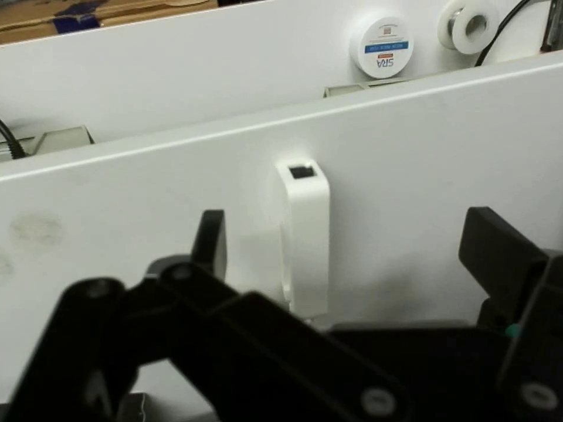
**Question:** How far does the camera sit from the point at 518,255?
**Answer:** 4.9 inches

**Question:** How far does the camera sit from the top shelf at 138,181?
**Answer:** 7.0 inches

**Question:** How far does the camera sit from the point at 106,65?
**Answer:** 18.2 inches

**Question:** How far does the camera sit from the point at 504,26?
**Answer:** 20.8 inches

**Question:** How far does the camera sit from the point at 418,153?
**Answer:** 8.0 inches

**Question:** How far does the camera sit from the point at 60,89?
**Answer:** 18.3 inches

